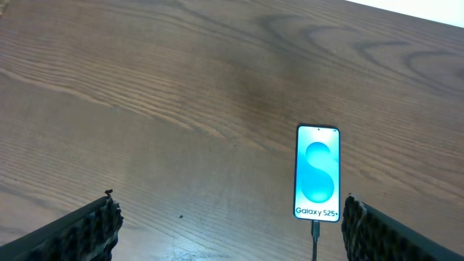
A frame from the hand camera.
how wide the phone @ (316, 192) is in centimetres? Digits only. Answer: 7.6
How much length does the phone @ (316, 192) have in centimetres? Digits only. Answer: 15.9
